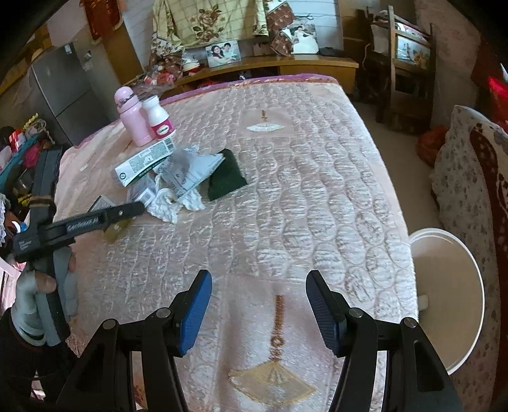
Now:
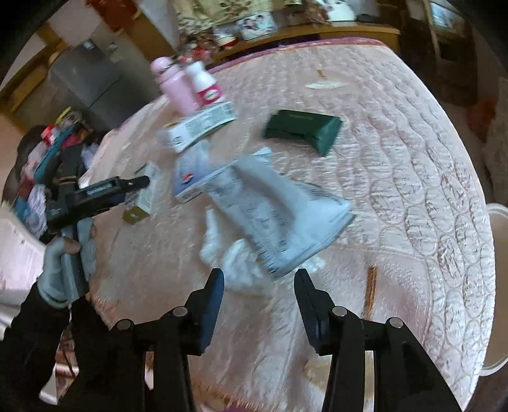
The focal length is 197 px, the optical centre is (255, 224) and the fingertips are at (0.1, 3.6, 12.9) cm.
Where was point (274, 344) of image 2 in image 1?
[203, 356]
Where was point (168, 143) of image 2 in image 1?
[115, 179]
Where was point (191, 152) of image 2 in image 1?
[137, 186]
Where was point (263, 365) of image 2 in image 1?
[196, 373]
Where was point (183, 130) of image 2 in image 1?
[127, 166]
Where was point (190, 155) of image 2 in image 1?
[136, 188]
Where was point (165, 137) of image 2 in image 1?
[114, 172]
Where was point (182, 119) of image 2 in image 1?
[132, 152]
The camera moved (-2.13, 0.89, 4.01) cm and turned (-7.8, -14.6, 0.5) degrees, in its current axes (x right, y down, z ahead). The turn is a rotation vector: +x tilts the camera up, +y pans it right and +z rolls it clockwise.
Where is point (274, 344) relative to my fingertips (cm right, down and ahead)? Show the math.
Match in image 1: (203, 356)
Lens distortion: too large to triangulate
Estimated depth ~ 12.9 cm
Right of the camera ~ 1.4 cm
Down from the camera ~ 9.1 cm
Offset = (right, down, depth) - fingertips = (1.4, 9.1, 12.9) - (0.1, 3.6, 12.9) = (1.3, 5.5, 0.0) cm
If I closed now, would that point be between the fingertips? no
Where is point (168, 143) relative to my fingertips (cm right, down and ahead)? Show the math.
Match in image 1: (115, 179)
Lens distortion: too large to triangulate
Estimated depth ~ 23.6 cm
Right of the camera ~ -12.1 cm
Down from the camera ~ -11.3 cm
Offset = (right, down, depth) - fingertips = (-12.1, -11.3, 23.6) - (0.1, 3.6, 12.9) = (-12.2, -14.9, 10.7) cm
If I closed now, would that point be between the fingertips? no
